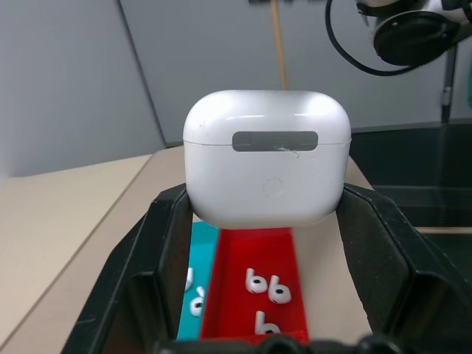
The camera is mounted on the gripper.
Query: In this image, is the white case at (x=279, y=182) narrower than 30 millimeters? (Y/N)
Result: N
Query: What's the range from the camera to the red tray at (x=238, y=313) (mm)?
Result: about 241 millimeters
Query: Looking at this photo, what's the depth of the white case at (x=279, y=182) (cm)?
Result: about 8.7 centimeters
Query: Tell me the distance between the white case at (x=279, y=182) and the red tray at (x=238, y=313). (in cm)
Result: about 18.9 centimeters
